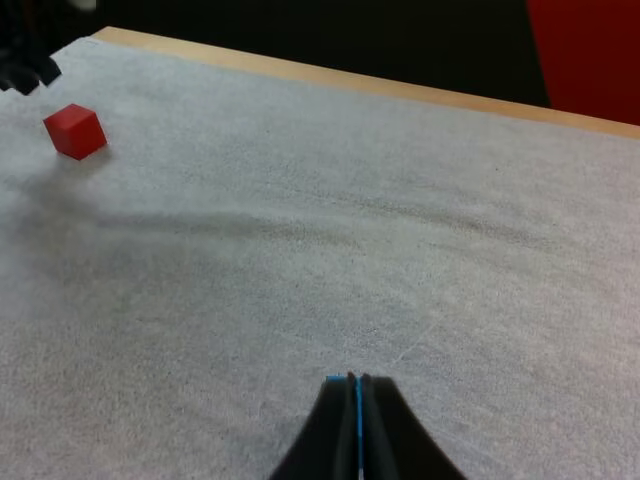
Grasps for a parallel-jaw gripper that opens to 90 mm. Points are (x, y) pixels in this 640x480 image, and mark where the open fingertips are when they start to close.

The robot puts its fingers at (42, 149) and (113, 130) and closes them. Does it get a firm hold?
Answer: Yes

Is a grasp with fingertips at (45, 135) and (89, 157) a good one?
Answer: Yes

